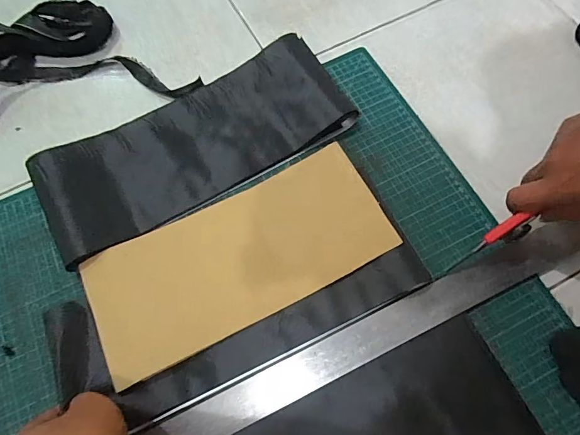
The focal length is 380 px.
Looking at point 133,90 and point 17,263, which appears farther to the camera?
point 133,90

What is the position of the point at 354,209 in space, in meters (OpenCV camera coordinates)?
(0.072, -0.009, 0.427)

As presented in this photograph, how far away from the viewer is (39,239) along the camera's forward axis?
1.444ft

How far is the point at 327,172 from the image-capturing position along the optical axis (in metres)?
0.44

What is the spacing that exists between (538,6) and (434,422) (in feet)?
1.90

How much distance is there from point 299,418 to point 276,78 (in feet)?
1.28

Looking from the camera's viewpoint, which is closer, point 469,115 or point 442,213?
point 442,213

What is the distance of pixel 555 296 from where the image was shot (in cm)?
40.5

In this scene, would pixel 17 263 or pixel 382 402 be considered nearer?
pixel 382 402

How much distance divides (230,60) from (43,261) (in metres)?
0.34

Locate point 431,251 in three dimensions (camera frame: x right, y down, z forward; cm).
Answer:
(15.7, 3.8, 42.2)

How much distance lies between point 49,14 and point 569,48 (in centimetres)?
71.0

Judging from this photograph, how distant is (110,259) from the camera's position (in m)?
0.41

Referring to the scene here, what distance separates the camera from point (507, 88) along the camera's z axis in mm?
498

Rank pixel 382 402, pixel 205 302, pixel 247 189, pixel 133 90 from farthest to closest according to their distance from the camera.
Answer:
pixel 133 90 → pixel 247 189 → pixel 205 302 → pixel 382 402

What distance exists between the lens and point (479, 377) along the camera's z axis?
0.37 metres

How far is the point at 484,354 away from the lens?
38.0cm

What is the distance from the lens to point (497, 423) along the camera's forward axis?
355 millimetres

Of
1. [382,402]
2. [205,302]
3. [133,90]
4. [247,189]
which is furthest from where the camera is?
[133,90]

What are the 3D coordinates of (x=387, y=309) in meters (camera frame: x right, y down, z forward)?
(0.100, 0.095, 0.393)

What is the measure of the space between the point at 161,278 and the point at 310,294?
160 mm

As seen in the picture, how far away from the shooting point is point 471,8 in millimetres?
555

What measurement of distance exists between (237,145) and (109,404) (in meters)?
0.30
